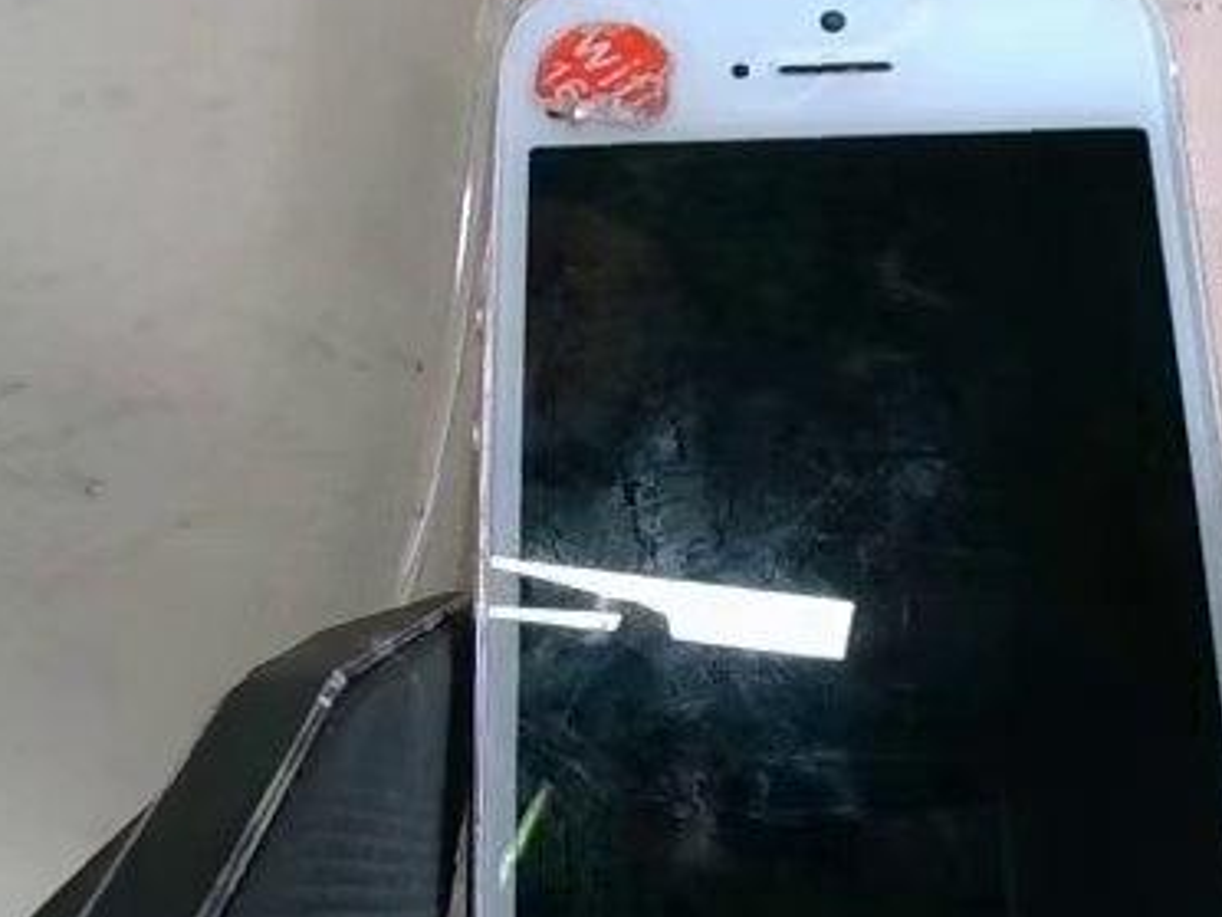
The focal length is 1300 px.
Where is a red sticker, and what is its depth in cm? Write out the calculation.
Pixel: (606, 67)
Edges: (537, 72), (668, 72)
Size in pixels = 668 − 537 = 131 px
Actual size ≈ 1.1 cm
Depth = focal length × actual size / size in pixels = 1300 × 1.1 / 131 = 10.9 cm
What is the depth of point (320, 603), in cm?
10.3
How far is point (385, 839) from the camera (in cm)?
8.1
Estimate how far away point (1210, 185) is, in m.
0.123
